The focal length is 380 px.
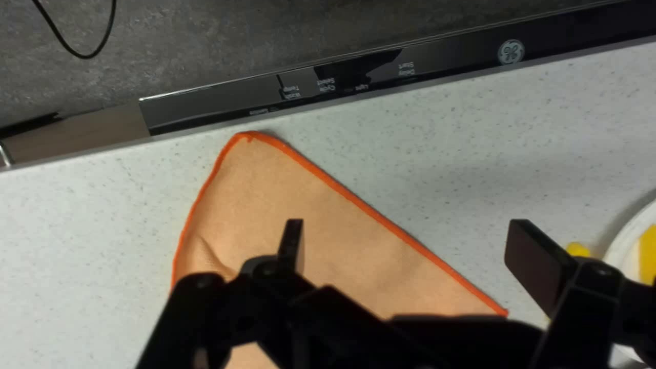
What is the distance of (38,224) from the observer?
0.297m

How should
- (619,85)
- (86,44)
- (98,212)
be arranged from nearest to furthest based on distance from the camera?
(619,85)
(98,212)
(86,44)

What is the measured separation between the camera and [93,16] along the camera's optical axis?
1107mm

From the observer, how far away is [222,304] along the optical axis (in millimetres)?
105

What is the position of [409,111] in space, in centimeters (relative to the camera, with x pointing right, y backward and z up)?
(5.6, -26.5, 5.2)

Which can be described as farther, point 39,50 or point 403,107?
point 39,50

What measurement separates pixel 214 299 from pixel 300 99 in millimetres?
246

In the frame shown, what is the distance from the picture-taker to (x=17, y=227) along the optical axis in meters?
0.299

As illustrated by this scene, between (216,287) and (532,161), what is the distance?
10.09 inches

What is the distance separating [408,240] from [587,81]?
167 mm

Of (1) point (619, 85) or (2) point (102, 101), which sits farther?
(2) point (102, 101)

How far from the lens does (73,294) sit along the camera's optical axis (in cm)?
32.2

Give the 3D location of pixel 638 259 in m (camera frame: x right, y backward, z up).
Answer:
(0.246, -0.300, -0.059)

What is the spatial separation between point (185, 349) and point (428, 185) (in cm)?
23.2

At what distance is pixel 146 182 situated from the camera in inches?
11.19

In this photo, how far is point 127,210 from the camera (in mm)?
293

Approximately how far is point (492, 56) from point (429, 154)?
0.362ft

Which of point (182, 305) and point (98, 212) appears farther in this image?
point (98, 212)

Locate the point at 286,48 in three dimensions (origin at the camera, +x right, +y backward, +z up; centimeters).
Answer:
(-12.9, -111.7, 40.5)

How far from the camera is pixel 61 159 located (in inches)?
11.09

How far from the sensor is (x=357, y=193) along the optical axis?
0.288 m

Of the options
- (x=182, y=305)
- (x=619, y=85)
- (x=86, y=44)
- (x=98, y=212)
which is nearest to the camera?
(x=182, y=305)

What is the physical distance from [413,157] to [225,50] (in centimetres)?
100.1
